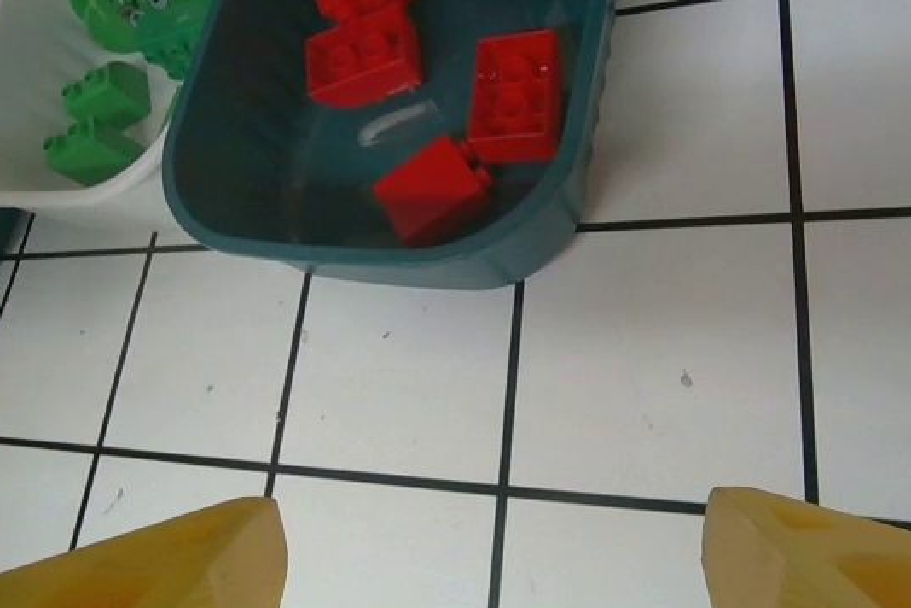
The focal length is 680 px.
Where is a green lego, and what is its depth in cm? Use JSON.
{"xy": [110, 94], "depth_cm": 35.2}
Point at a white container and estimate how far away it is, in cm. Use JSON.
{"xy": [29, 50], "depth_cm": 36.2}
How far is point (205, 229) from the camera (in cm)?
23.8
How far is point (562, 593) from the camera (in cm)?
22.1
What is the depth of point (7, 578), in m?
0.069
